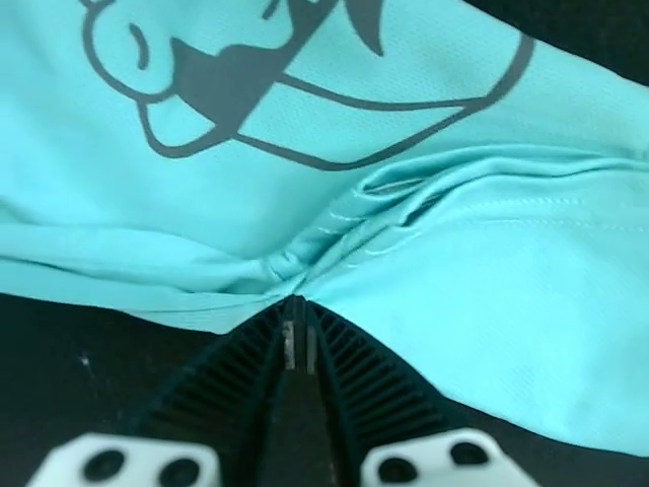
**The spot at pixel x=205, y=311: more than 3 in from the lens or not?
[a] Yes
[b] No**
[a] Yes

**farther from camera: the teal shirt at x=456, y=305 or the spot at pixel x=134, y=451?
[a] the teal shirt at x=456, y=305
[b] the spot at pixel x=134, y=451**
[a] the teal shirt at x=456, y=305

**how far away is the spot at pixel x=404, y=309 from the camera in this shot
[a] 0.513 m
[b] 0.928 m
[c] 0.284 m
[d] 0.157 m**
[d] 0.157 m

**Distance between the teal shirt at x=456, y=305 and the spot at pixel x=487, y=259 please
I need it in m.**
0.019 m

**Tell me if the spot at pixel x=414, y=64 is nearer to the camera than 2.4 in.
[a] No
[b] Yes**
[a] No

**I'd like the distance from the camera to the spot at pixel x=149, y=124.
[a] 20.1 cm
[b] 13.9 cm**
[b] 13.9 cm

